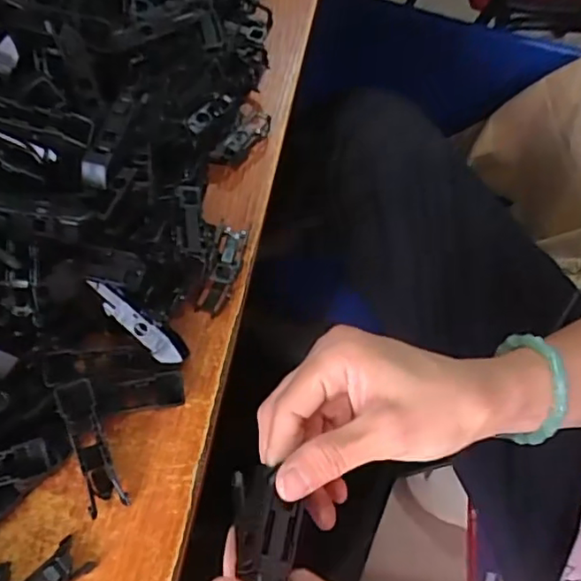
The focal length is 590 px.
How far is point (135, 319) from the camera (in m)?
0.32
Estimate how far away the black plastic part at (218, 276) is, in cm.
35.6
